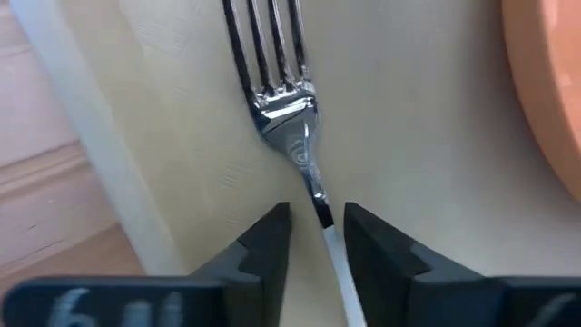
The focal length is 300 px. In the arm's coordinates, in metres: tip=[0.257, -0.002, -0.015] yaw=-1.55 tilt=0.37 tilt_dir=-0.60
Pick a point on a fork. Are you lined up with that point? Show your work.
Fork: at (282, 101)
Spot straight below the gripper: (319, 217)
Error right in the picture ≈ -0.016 m
Error up in the picture ≈ 0.040 m
Picture right, in the arm's axes = (cos(yaw), sin(yaw)) = (cos(-1.55), sin(-1.55)) = (0.021, -1.000)
Picture up, in the arm's axes = (-sin(yaw), cos(yaw)) = (1.000, 0.021)
Move = error right * picture right + error up * picture up = -0.016 * (0.021, -1.000) + 0.040 * (1.000, 0.021) = (0.040, 0.017) m
New position = tip + move = (0.257, -0.002) + (0.040, 0.017) = (0.297, 0.015) m
Length of the move = sqrt(0.040^2 + 0.017^2) = 0.043 m
Lined up (within 0.02 m)? 0.043 >= 0.02, so no
